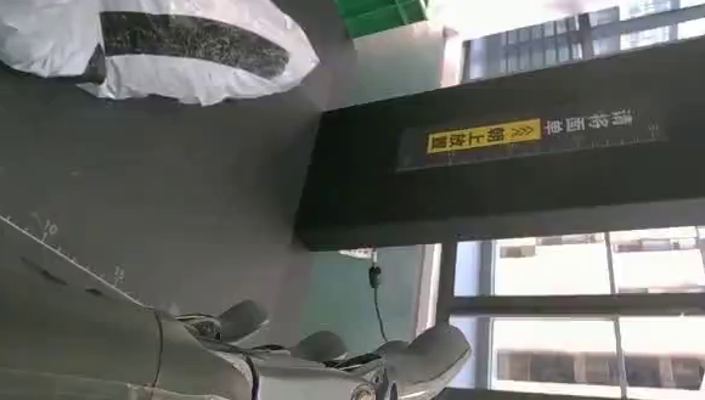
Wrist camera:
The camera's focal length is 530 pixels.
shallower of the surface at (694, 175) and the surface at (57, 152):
The surface at (57, 152).
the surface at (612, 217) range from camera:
374 mm.
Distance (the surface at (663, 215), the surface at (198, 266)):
317 mm.
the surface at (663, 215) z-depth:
364 mm.
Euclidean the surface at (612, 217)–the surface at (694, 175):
56 mm.
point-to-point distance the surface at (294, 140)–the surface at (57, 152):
252 mm.
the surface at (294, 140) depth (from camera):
487 mm.
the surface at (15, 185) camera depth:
233 mm.
